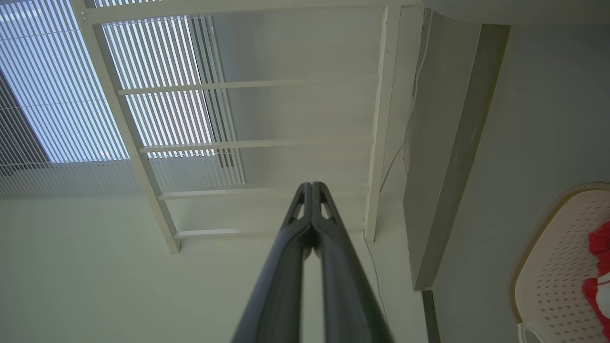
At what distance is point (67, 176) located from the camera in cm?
110.5

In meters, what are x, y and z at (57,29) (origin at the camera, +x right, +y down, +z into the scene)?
(-0.932, -0.536, 0.820)

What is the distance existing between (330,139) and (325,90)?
0.26 m

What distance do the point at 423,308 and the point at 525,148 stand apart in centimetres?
70.2

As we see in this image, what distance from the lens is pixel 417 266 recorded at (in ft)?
2.82

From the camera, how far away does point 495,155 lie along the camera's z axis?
55.2cm

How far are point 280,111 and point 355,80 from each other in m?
0.36

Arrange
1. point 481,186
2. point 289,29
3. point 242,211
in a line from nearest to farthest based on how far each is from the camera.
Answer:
point 481,186 → point 289,29 → point 242,211

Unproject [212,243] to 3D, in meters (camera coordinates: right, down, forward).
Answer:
(-0.385, 0.307, 0.982)

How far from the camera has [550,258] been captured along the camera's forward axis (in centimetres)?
32.9

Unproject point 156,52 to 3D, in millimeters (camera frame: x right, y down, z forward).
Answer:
(-472, -381, 734)

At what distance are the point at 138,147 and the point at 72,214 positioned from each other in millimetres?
703

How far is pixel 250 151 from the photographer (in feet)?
3.29

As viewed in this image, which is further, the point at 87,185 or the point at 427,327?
the point at 87,185

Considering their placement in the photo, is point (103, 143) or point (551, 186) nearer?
point (551, 186)

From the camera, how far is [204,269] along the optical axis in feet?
3.10

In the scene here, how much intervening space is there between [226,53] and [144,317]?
105.5 centimetres

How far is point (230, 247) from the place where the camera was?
97.1 cm

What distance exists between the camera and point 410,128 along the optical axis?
86.4cm

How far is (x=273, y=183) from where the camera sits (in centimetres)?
106.4

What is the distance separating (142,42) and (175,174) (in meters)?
0.56

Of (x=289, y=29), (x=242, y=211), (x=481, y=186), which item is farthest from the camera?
(x=242, y=211)
